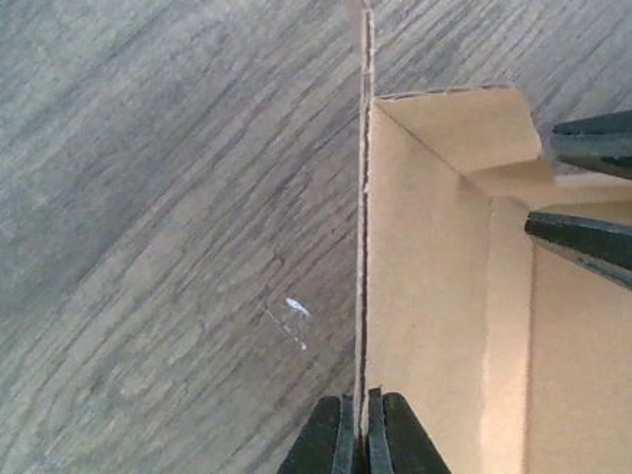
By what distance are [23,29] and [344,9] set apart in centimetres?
14.9

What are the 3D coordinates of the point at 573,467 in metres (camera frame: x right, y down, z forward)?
(0.109, 0.097, 0.230)

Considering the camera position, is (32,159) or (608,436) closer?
(608,436)

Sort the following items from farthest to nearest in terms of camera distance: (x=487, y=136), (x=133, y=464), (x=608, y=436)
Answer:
(x=133, y=464) > (x=608, y=436) > (x=487, y=136)

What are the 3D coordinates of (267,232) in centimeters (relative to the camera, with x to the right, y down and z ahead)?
(-2.1, -0.2, 25.1)

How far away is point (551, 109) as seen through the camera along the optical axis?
242 millimetres

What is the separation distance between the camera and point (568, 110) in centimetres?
24.2

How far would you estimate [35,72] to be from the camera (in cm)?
26.4

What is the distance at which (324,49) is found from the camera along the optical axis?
0.253 meters

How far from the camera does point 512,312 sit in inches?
9.36

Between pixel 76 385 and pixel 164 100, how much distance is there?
0.132m

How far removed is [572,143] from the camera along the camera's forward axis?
14.5 cm

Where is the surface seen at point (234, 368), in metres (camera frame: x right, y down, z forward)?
(-0.035, 0.057, 0.250)

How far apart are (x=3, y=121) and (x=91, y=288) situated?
88mm

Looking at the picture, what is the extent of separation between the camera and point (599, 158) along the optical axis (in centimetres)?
14.6

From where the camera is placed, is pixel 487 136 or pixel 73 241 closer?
pixel 487 136

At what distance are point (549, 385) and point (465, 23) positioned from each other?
0.539 ft

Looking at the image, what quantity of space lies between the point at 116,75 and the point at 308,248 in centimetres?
11.9

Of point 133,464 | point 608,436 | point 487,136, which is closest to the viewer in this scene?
point 487,136

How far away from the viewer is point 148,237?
25.6cm

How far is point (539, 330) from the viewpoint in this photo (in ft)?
0.772

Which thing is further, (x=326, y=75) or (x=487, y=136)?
(x=326, y=75)

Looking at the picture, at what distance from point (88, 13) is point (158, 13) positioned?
0.033m
